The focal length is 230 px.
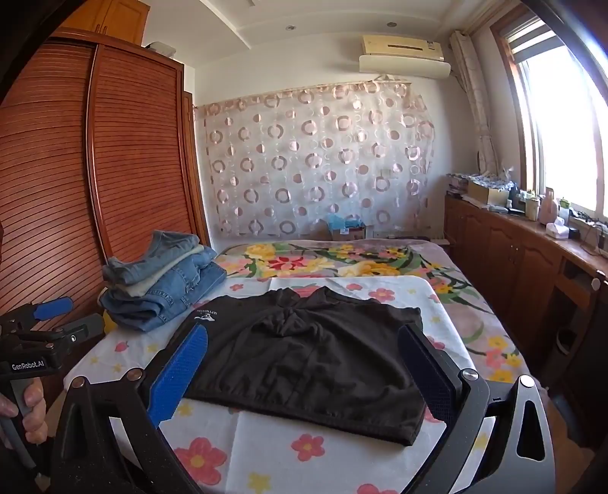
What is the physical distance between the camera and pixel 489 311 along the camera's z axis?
60.9 centimetres

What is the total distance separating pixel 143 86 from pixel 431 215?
2.376 metres

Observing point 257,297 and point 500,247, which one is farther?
point 500,247

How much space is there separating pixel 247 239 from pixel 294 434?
7.349 ft

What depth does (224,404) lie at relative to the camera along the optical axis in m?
0.180

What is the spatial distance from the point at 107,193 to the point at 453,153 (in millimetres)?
2511

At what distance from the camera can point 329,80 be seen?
1672 mm

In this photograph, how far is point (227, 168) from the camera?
2.086 m

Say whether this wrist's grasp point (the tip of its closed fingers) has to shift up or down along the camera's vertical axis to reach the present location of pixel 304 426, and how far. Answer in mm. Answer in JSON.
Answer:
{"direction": "down", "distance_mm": 100}

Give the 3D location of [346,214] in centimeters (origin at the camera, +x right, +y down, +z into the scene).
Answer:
(38.9, -39.8, 206.7)

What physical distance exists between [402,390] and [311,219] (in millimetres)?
2020

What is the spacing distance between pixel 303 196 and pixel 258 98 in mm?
1058

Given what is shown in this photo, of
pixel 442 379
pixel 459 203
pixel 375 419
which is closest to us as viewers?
pixel 442 379

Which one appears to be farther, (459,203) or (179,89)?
(459,203)

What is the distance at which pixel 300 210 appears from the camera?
6.964 ft

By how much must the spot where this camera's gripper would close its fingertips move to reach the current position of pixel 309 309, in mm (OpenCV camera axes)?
(8, 33, 187)

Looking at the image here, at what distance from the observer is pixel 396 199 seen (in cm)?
192.7

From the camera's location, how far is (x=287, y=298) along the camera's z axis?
34.8cm

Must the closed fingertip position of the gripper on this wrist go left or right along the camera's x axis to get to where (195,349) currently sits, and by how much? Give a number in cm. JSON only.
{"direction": "left", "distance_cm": 4.9}

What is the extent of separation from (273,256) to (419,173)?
147.9cm

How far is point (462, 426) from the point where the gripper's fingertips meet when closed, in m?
0.098

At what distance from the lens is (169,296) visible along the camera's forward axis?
0.311m

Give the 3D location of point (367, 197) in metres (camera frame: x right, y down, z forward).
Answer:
(0.568, -0.536, 1.988)

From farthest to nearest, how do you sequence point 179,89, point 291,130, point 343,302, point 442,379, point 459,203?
1. point 291,130
2. point 459,203
3. point 179,89
4. point 343,302
5. point 442,379

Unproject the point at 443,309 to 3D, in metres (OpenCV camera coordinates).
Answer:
(0.195, 0.071, 0.283)

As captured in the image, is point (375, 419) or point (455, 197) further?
point (455, 197)

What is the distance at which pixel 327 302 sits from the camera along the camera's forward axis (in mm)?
326
